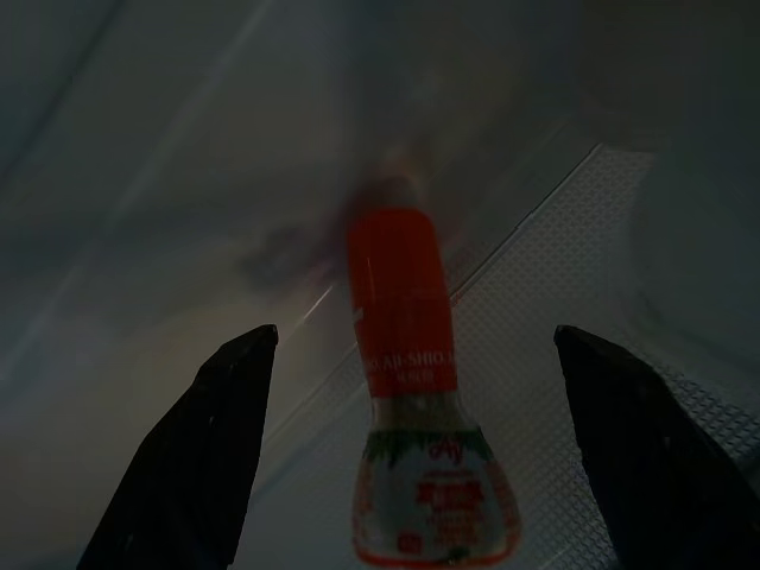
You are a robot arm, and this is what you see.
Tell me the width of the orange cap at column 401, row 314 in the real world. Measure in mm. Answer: About 27 mm across.
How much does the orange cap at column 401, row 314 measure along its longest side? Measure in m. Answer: It's 0.050 m long.
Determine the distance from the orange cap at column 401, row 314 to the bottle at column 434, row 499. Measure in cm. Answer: It's about 4.8 cm.
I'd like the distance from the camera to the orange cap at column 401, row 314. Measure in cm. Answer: Roughly 13.4 cm.
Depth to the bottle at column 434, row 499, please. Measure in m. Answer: I'd say 0.115 m.
